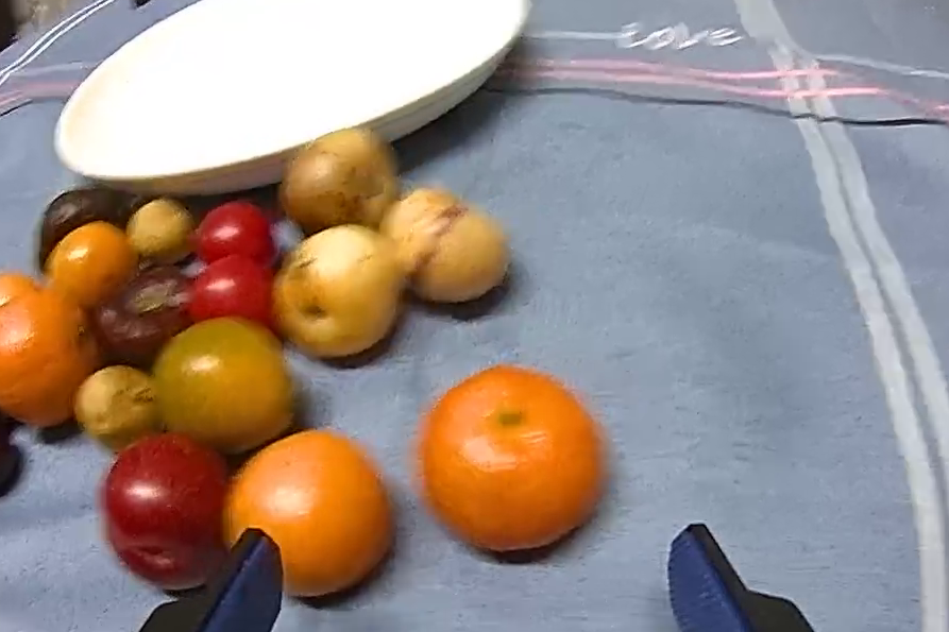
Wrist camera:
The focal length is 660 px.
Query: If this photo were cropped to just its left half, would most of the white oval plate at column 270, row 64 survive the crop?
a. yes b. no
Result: a. yes
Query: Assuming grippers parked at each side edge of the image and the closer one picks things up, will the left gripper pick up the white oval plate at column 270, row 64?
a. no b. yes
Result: b. yes
